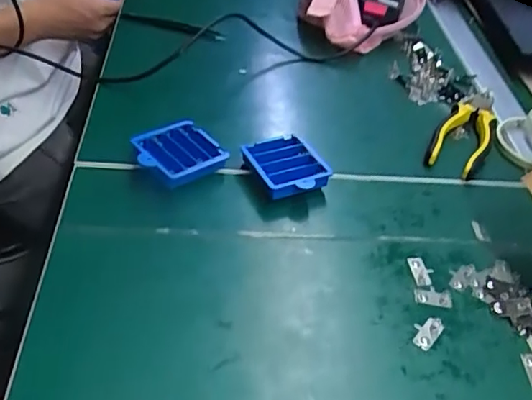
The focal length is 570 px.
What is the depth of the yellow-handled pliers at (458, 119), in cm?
60.9
